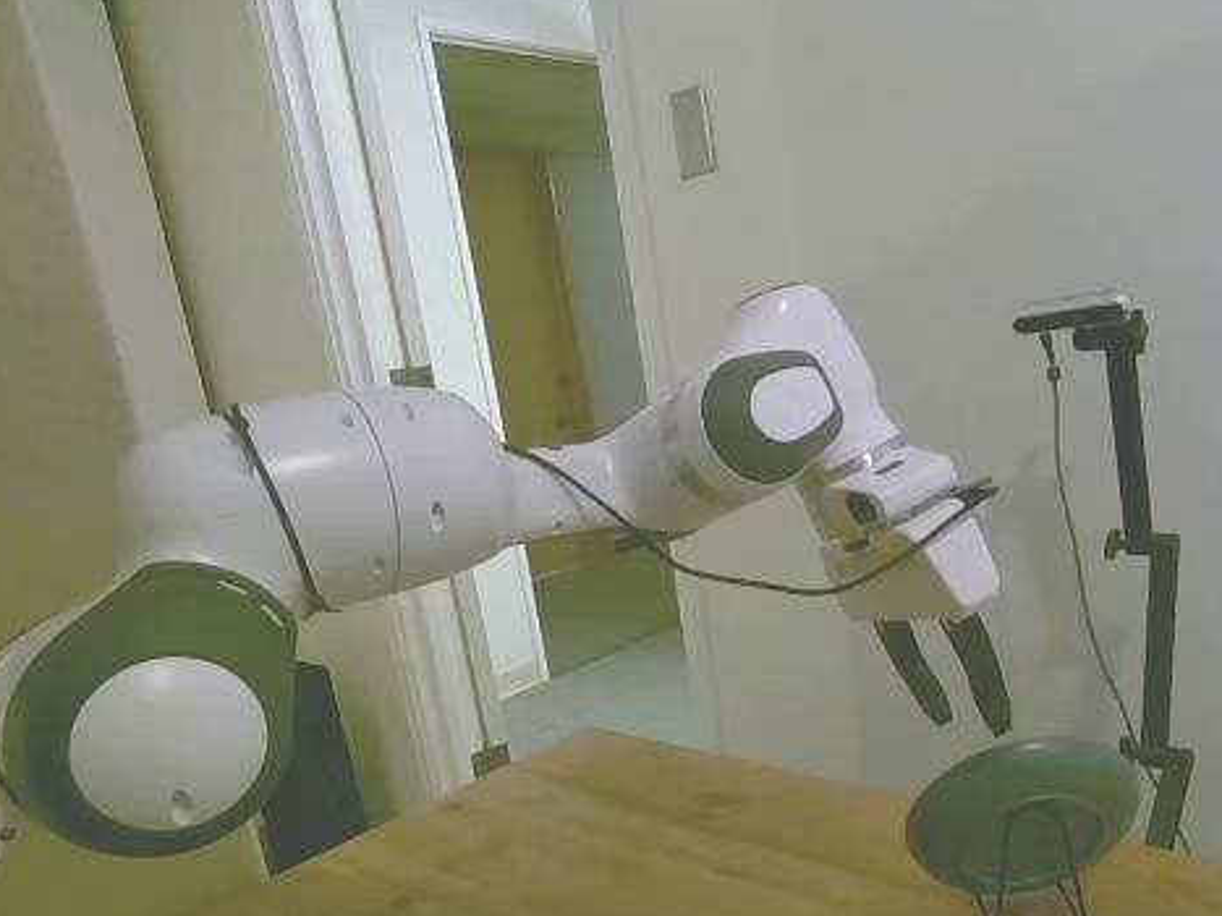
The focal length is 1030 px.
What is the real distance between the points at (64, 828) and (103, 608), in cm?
8.6
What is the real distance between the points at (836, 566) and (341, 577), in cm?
42.5
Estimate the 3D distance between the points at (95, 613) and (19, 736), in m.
0.054
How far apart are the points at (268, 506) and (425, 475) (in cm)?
7.3
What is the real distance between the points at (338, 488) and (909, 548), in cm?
37.4
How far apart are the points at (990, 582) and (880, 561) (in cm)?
10.1
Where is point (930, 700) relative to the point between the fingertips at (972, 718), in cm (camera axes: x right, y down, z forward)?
-2.6, -1.1, 3.4
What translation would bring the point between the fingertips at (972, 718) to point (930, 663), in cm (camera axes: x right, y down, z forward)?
-2.5, -4.0, 3.5
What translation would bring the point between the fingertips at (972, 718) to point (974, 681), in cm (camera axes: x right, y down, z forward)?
-1.2, -3.2, -6.0
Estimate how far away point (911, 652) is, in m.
0.813
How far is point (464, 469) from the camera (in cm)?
52.1
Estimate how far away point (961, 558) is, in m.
0.671
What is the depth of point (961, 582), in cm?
67.0
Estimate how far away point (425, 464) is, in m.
0.506
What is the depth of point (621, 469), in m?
0.723
